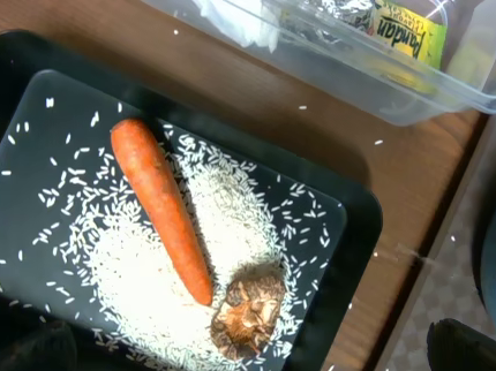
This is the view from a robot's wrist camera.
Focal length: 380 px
[request] would 6.9 cm of forward travel leave the gripper short of the carrot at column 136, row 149
[reply] Yes.
[request] The black tray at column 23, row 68: left or right of the hand?
[reply] Hmm, left.
[request] Tool tip moves 10 cm along its heading. Still short of the black tray afterwards?
[reply] Yes.
[request] Find the gripper displacement, left-right and up-down in the camera view, that aligns it with the carrot. Give it in cm.
[reply] The offset is 7.4 cm to the left and 0.1 cm up.
